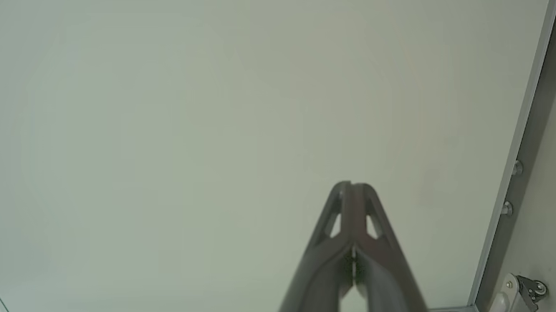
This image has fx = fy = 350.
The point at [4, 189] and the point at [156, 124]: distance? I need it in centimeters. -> Roughly 34.3 centimeters.
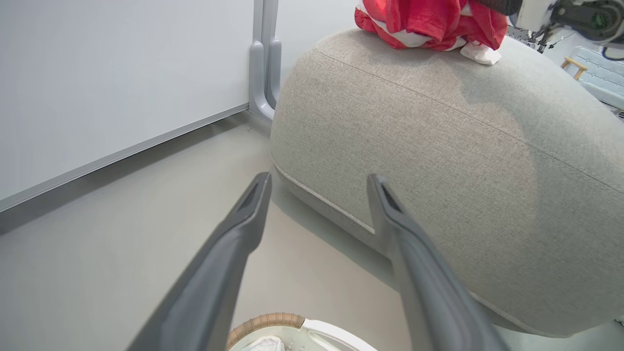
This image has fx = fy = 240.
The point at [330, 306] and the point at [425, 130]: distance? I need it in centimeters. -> Roughly 31.9 centimeters.
